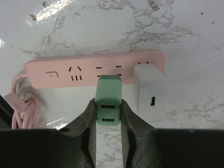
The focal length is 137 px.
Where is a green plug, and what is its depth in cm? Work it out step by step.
Location: (108, 89)
Edges: (108, 74), (108, 125)
Apparent span = 125 − 74 = 51 px
Real span ≈ 5.7 cm
Distance = focal length × real span / apparent span = 137 × 5.7 / 51 = 15.3 cm
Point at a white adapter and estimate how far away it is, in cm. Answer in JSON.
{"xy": [150, 89], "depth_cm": 14.7}
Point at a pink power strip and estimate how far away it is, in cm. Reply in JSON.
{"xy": [70, 69], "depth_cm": 19.8}
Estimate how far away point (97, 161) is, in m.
0.326
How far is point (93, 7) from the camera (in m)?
0.187
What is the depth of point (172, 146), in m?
0.032
